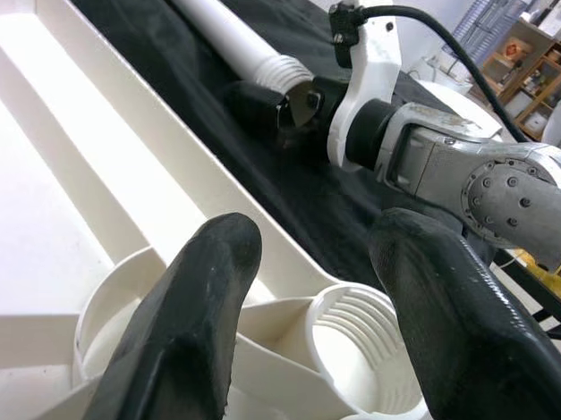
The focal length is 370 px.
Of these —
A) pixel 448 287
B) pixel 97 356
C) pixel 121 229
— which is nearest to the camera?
pixel 448 287

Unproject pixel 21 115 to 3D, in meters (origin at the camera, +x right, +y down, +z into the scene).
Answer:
(-0.142, -0.052, 0.200)

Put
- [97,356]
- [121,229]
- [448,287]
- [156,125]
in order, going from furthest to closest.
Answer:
[156,125] → [121,229] → [97,356] → [448,287]

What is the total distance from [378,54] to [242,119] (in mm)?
108

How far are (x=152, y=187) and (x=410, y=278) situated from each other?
0.533 feet

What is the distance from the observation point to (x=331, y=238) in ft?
0.784

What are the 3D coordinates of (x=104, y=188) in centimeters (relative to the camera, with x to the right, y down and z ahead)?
(-8.4, -1.0, 17.3)

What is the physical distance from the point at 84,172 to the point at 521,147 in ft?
0.740

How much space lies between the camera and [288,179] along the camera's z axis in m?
0.260

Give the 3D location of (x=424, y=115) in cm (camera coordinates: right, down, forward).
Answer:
(9.1, -5.9, 22.6)

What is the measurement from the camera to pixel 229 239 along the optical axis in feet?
0.268

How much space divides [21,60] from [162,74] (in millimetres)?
94

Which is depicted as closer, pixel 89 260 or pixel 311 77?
pixel 89 260

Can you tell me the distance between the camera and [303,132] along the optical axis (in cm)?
26.9

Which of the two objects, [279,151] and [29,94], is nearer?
[29,94]

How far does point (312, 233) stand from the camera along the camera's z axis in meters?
0.235

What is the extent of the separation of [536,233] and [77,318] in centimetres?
20.8

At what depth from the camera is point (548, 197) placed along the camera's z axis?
0.577 feet

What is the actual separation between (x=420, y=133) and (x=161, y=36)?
0.254 metres

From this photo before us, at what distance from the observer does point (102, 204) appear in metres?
0.172

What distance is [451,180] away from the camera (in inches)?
8.36

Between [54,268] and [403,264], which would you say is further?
[54,268]

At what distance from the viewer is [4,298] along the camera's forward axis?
0.129 meters
